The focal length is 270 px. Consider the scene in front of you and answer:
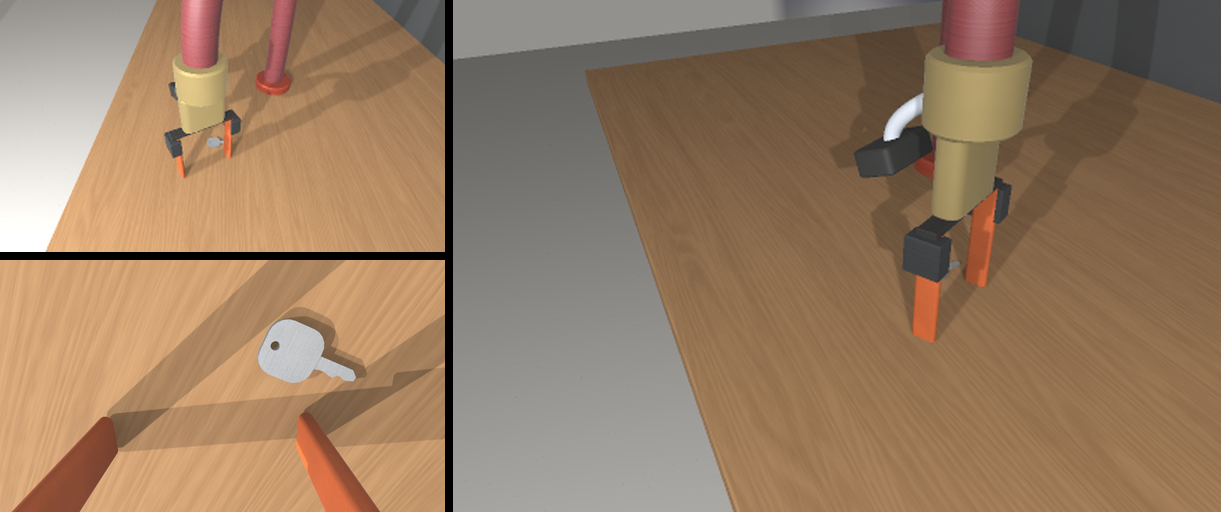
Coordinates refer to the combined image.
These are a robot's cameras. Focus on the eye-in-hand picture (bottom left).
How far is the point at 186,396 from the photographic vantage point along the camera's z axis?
127mm

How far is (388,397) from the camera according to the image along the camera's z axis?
0.126 meters

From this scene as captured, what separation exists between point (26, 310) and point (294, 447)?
0.451ft

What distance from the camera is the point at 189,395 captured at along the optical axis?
127 mm

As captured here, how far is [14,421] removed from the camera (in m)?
0.133

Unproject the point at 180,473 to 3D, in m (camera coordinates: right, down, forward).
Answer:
(-0.022, 0.047, 0.143)

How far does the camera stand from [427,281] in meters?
0.109

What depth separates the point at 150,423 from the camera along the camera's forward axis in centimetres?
13.2

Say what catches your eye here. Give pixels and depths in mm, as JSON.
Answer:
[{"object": "key", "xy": [297, 353], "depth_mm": 116}]

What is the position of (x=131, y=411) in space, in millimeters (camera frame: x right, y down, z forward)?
(-44, 12, 130)

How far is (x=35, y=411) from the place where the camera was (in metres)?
0.131

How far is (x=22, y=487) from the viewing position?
0.480 feet
